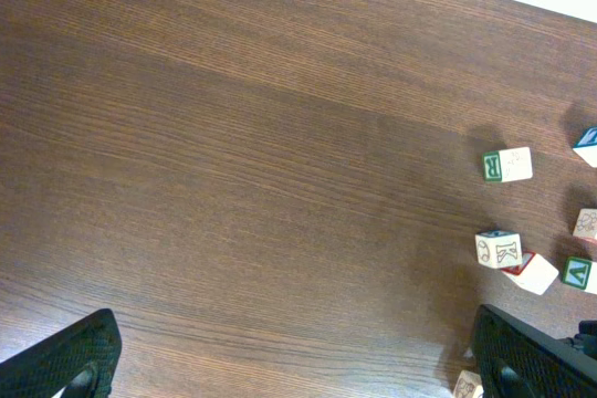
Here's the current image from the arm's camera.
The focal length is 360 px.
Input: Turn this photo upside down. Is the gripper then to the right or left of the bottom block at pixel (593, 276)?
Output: Right
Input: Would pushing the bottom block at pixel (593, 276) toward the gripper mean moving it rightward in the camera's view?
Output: No
